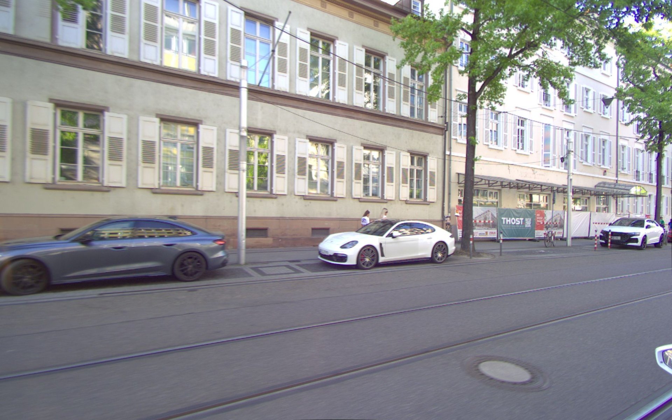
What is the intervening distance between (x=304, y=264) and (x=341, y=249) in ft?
3.99

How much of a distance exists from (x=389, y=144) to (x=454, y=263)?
8.05m

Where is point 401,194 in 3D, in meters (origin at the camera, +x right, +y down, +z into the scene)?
(3.21, -0.87, 17.66)

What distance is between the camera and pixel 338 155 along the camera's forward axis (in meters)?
15.8

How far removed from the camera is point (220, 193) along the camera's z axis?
13.2 m

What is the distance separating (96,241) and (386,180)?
12.6 m

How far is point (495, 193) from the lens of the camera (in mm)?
21893

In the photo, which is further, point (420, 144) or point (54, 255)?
point (420, 144)

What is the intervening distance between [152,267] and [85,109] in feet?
23.0

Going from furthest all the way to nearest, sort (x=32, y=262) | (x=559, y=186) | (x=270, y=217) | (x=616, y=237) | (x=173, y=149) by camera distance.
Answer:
(x=559, y=186) → (x=616, y=237) → (x=270, y=217) → (x=173, y=149) → (x=32, y=262)

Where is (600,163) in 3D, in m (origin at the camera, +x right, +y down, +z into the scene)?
(21.51, -3.88, 28.34)

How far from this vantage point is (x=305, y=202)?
1498 centimetres

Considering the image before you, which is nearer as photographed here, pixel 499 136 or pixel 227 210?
pixel 227 210

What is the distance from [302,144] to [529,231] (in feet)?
53.2

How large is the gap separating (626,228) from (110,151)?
82.1ft

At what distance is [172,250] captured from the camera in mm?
7769

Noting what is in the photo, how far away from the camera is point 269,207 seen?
1414 cm

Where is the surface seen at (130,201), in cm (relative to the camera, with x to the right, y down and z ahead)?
(-705, -36, 1166)

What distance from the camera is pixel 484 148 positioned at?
21.1m

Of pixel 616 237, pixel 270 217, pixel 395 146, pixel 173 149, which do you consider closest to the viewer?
pixel 173 149

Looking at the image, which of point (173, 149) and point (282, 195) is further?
point (282, 195)

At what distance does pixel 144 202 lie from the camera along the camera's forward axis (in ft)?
39.0

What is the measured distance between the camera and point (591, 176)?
2789 centimetres
